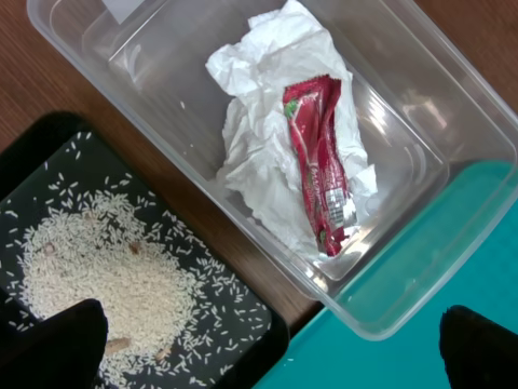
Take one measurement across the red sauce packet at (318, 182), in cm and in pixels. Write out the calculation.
Real size ≈ 13.2 cm
Edge pixels: (310, 80), (324, 251)
Apparent size = √((324 − 310)² + (251 − 80)²) = 172 px
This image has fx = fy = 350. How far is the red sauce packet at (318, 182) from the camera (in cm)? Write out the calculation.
Distance from the camera = focal length × real size / apparent size = 350 × 13.2 / 172 = 26.9 cm
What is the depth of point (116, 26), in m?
0.296
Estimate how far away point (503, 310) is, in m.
0.352
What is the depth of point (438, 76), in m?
0.263
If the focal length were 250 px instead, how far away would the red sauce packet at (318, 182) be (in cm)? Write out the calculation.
Distance from the camera = focal length × real size / apparent size = 250 × 13.2 / 172 = 19.2 cm
